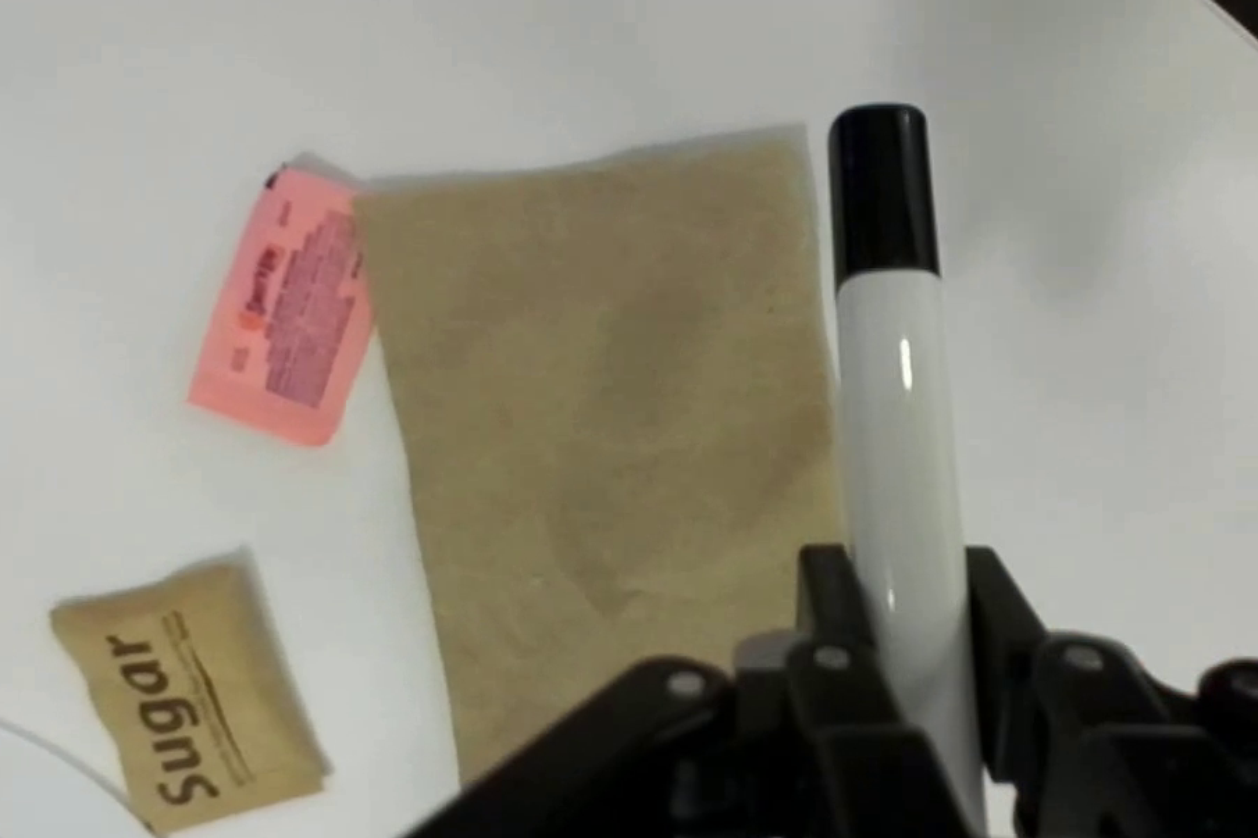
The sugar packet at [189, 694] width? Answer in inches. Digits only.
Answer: 1.8
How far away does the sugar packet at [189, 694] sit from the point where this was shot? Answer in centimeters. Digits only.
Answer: 25.2
